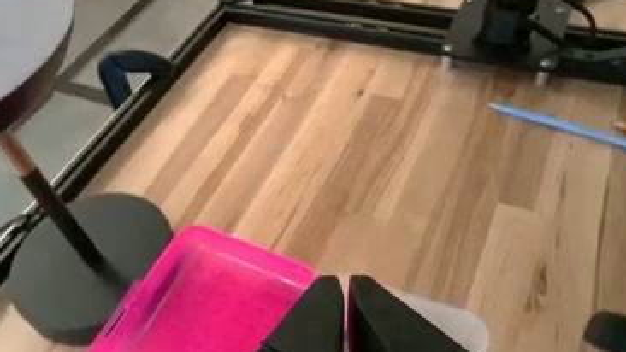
Q1. distance from the spot at <399, 23> to the spot at <464, 298>, in centimetres?
A1. 41.2 centimeters.

Q2. Depth of the spot at <276, 98> from the viewer, in centimetres?
A2. 67.8 centimeters.

Q3. Of the two, the spot at <464, 298> and the spot at <43, 118>, which is closest to the camera?
A3. The spot at <464, 298>.

Q4. How far into the scene is the spot at <450, 81>, counting from the camera, in centimetres?
A4. 66.6 centimeters.

Q5. Tell which is farther away: the spot at <498, 118> or the spot at <399, 23>.
A5. The spot at <399, 23>.

Q6. What's the distance between the spot at <498, 118> and the spot at <450, 81>, in centimetres?
A6. 8.3 centimeters.

Q7. What distance is the spot at <430, 171> from the camera at, in centimetres?
A7. 57.0 centimeters.

